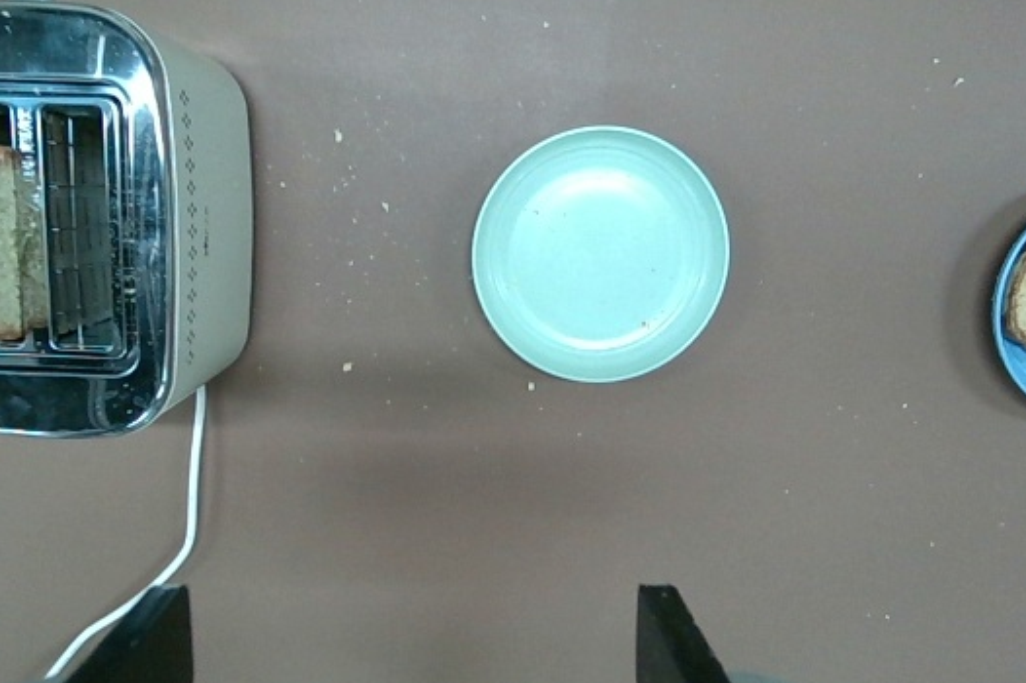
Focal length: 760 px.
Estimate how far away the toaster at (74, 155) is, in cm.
42.9
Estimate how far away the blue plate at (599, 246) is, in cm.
59.0
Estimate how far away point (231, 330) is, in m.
0.56
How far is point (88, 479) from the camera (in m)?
0.64
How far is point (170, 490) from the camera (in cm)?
64.2
